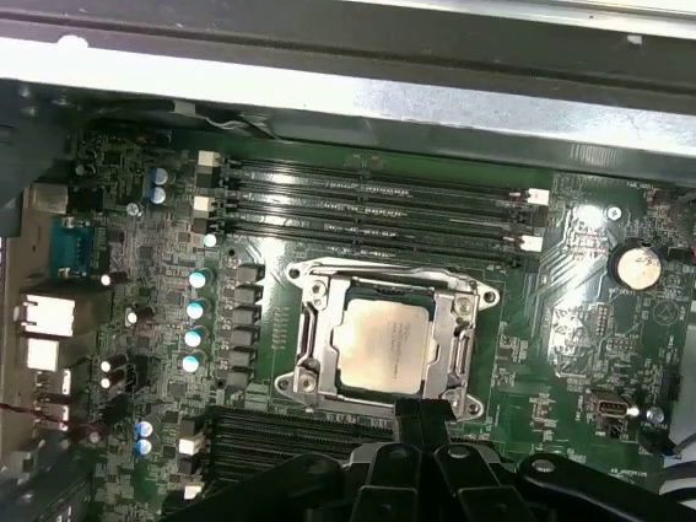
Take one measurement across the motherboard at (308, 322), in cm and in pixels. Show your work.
Physical span ≈ 28.7 cm
Endpoints: (95, 322), (686, 322)
Apparent span = 686 - 95 = 591 px
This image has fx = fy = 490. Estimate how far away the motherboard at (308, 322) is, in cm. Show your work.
Depth = focal length · physical span / apparent span = 490 · 28.7 / 591 = 23.8 cm
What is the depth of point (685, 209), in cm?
22.8
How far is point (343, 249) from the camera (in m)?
0.235
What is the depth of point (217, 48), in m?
0.082
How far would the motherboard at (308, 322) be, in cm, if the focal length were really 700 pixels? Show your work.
Depth = focal length · physical span / apparent span = 700 · 28.7 / 591 = 34.0 cm
